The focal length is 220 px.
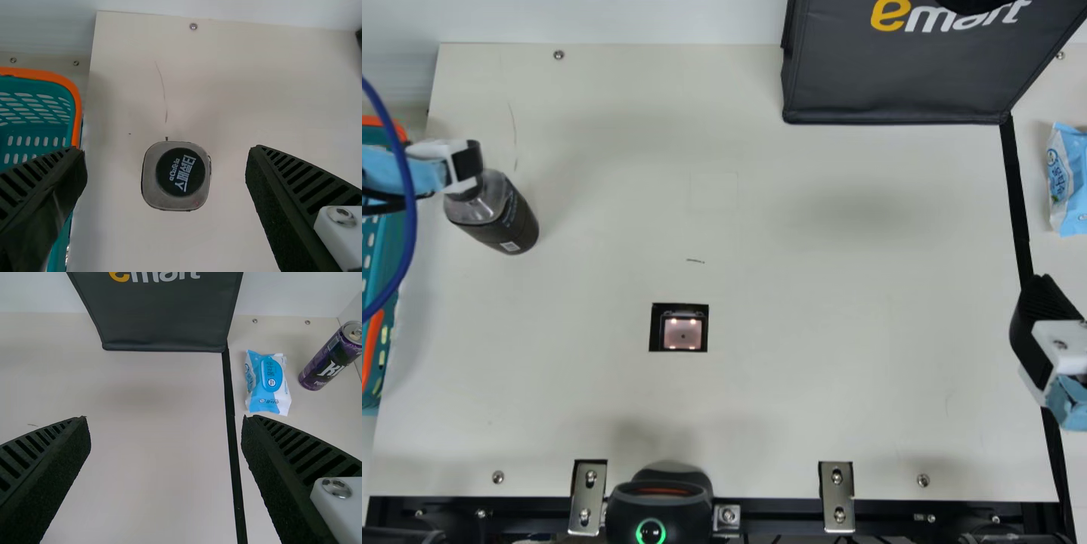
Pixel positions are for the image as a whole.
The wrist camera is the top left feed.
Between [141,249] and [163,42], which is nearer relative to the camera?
[141,249]

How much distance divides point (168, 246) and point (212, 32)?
14.01 inches

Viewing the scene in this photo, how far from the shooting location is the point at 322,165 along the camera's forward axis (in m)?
0.359

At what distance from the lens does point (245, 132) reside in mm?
358

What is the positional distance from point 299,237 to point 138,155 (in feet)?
0.937

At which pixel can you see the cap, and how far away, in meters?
(181, 171), 0.169 meters

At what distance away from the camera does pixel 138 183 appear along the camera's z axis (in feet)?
1.060

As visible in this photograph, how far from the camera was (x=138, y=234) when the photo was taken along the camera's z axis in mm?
307

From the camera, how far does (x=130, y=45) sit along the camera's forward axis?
0.370 m

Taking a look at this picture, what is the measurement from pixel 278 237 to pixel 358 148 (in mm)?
397

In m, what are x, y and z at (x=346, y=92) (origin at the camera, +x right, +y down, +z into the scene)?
(0.299, -0.073, 0.395)

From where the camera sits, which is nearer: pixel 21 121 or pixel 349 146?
pixel 349 146

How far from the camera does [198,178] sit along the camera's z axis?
170 mm

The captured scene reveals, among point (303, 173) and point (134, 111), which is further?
point (134, 111)

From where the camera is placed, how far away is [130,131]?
33.9 cm

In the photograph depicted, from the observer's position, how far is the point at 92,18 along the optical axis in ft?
1.291

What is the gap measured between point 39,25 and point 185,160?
42.2 centimetres

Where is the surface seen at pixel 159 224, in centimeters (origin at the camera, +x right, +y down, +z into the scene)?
(-3.1, 13.0, 31.3)
